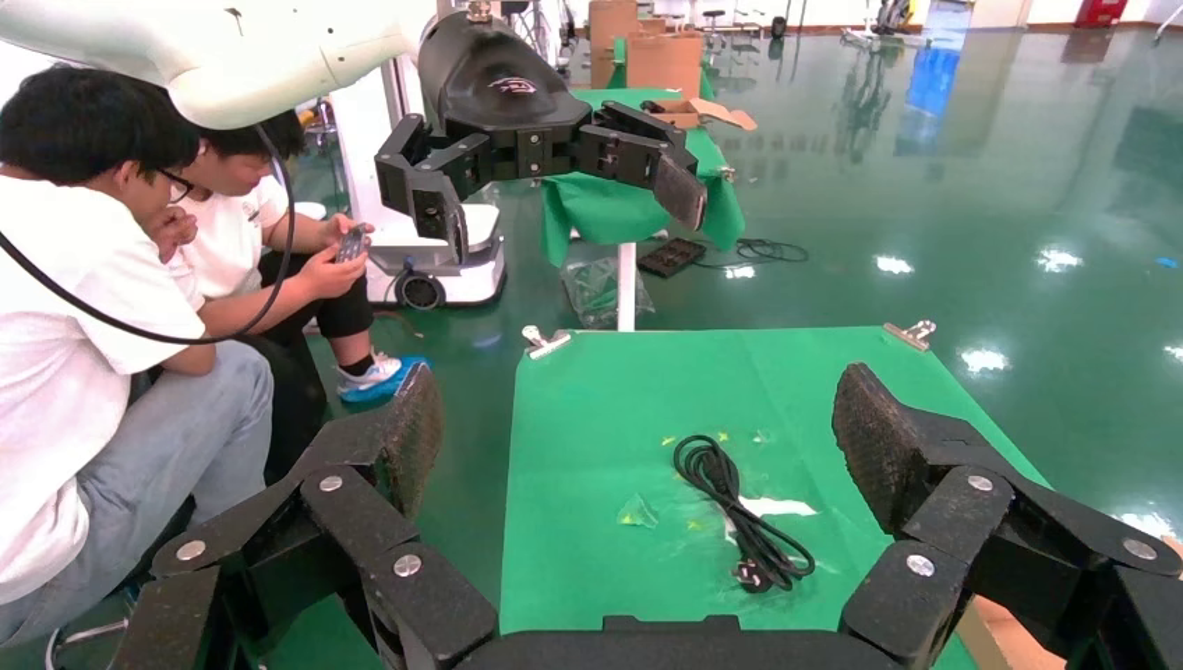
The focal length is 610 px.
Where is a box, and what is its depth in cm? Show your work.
Position in the image: (663, 55)
Opposite edges: (628, 64), (701, 64)
Apparent size = 701 − 628 = 73 px
True size ≈ 30.3 cm
Depth = focal length × true size ÷ apparent size = 610 × 30.3 ÷ 73 = 253.2 cm
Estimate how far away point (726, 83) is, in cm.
479.6
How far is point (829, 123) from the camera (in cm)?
408.4
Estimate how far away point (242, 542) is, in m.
0.087
